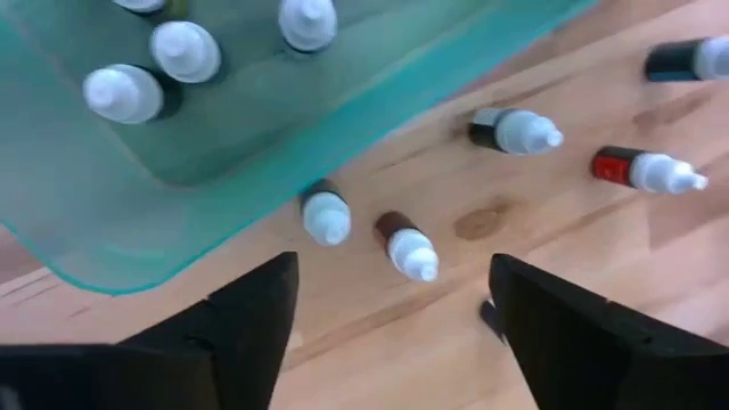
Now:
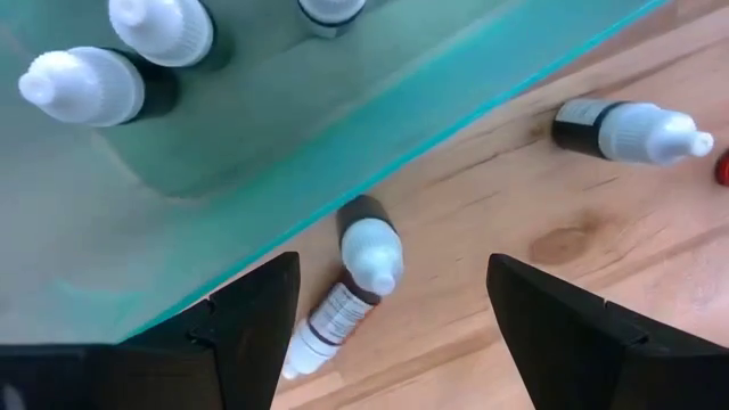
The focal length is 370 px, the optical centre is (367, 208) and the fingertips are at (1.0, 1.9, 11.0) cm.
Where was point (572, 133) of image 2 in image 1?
[481, 132]
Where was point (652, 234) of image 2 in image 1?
[549, 215]
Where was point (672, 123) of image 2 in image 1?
[538, 124]
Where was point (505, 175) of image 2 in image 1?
[434, 165]
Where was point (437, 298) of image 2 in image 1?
[382, 265]
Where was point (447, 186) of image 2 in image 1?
[389, 172]
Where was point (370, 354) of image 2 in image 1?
[325, 312]
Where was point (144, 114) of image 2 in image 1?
[156, 117]
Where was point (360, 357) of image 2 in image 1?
[316, 315]
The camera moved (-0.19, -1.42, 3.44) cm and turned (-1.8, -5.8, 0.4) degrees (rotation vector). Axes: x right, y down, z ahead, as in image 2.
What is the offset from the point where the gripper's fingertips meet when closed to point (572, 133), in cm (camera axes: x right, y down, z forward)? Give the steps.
Same point in image 1: (481, 132)
Lens distortion: small
With the camera's turn undone = (481, 132) rotated by (1.8, 5.8, -0.4) degrees = (524, 116)
Shift in x = 524 - 572 = -48 px
Pixels from centre = 524 - 367 = 157 px
Depth = (focal length · move right - pixels from centre · move ahead) / shift = (370 · (-0.19) - 157 · 3.44) / (-48) = (-70.3 - 540.08) / (-48) = -610.38 / (-48) = 12.7 cm
Right of the camera = (x - centre x) · depth / focal length = (572 - 367) · 12.7 / 370 = 7.0 cm
Down from the camera = (y - centre y) · depth / focal length = (133 - 208) · 12.7 / 370 = -2.6 cm
Offset = (right, down, depth) - fingertips = (7.0, -2.6, 12.7) - (1.0, 1.9, 11.0) = (6.0, -4.5, 1.7) cm
Is that point where the fingertips would close? no
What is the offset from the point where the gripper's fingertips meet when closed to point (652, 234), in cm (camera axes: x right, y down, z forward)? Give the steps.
Same point in image 1: (549, 215)
Lens distortion: small
With the camera's turn undone = (549, 215) rotated by (1.8, 5.8, -0.4) degrees = (598, 202)
Shift in x = 598 - 652 = -54 px
Pixels from centre = 598 - 367 = 231 px
Depth = (focal length · move right - pixels from centre · move ahead) / shift = (370 · (-0.19) - 231 · 3.44) / (-54) = (-70.3 - 794.64) / (-54) = -864.94 / (-54) = 16.0 cm
Right of the camera ≈ 12.5 cm
Down from the camera ≈ 1.1 cm
Offset = (right, down, depth) - fingertips = (12.5, 1.1, 16.0) - (1.0, 1.9, 11.0) = (11.5, -0.8, 5.0) cm
Is that point where the fingertips would close? no
